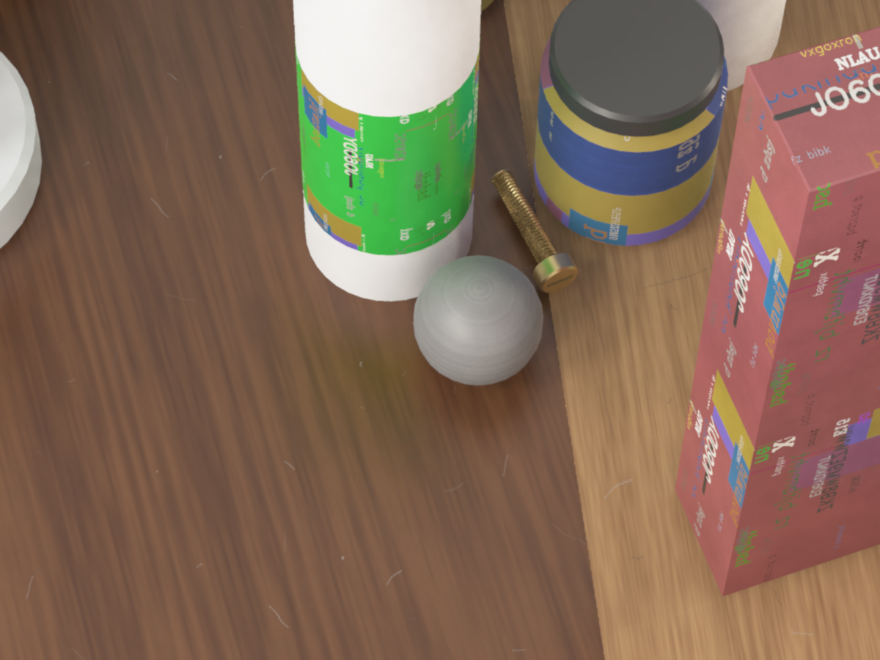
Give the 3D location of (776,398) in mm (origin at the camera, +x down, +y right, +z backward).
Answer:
(26, 127, -1175)

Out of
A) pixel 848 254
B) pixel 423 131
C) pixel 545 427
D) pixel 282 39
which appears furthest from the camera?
pixel 282 39

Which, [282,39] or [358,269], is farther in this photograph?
[282,39]

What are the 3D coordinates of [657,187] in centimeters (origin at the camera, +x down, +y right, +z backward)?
(-6.2, 9.5, -136.5)

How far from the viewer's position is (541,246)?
1396 mm

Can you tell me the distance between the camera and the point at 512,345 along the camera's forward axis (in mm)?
1339

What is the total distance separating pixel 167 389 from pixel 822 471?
0.302 meters

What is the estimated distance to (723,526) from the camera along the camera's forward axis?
4.229 ft

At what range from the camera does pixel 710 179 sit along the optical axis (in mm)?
1406

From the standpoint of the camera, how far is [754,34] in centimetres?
142.4

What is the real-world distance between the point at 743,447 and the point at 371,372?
220 millimetres

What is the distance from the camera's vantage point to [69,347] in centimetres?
138.4

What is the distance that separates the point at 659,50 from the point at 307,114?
15.7 centimetres

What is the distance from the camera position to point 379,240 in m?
1.352

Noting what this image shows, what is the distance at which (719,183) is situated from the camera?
1429 mm

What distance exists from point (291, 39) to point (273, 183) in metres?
0.081

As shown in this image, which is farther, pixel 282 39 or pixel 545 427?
pixel 282 39

